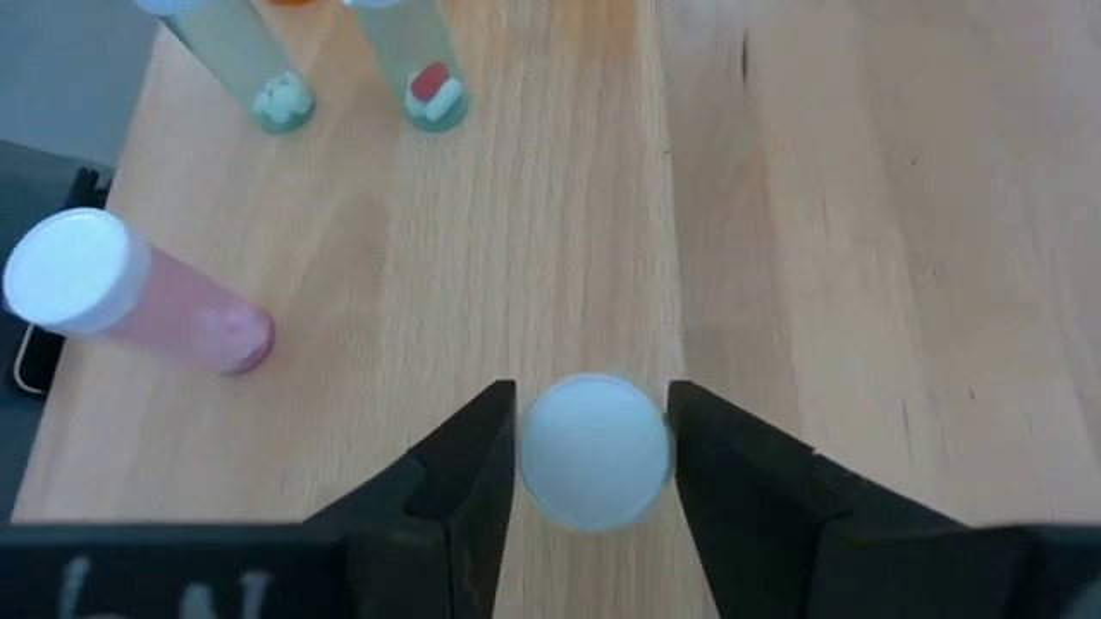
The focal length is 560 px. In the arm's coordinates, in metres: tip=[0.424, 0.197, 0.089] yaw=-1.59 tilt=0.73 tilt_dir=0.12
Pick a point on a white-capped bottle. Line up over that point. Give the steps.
White-capped bottle: at (596, 451)
Going straight down, the gripper lands at: (606, 401)
Gap right in the image ≈ -0.002 m
Gap up in the image ≈ -0.010 m
Image right, in the arm's axes = (cos(yaw), sin(yaw)) = (cos(-1.59), sin(-1.59)) = (-0.019, -1.000)
Image up, in the arm's axes = (-sin(yaw), cos(yaw)) = (1.000, -0.019)
Move = gap right × image right + gap up × image up = -0.002 × (-0.019, -1.000) + (-0.010) × (1.000, -0.019) = (-0.010, 0.002) m
New position = tip + move = (0.424, 0.197) + (-0.010, 0.002) = (0.414, 0.199) m
Length of the move = √((-0.010)² + 0.002²) = 0.010 m
Lined up before the move (within 0.02 m)? 0.010 < 0.02, so yes
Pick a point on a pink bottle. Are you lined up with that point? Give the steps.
Pink bottle: at (129, 301)
Going straight down, the gripper lands at: (606, 401)
Gap right in the image ≈ -0.102 m
Gap up in the image ≈ 0.022 m
Image right, in the arm's axes = (cos(yaw), sin(yaw)) = (cos(-1.59), sin(-1.59)) = (-0.019, -1.000)
Image up, in the arm's axes = (-sin(yaw), cos(yaw)) = (1.000, -0.019)
Move = gap right × image right + gap up × image up = -0.102 × (-0.019, -1.000) + 0.022 × (1.000, -0.019) = (0.024, 0.102) m
New position = tip + move = (0.424, 0.197) + (0.024, 0.102) = (0.448, 0.299) m
Length of the move = √(0.024² + 0.102²) = 0.105 m
Lined up (within 0.02 m)? 0.105 ≥ 0.02, so no
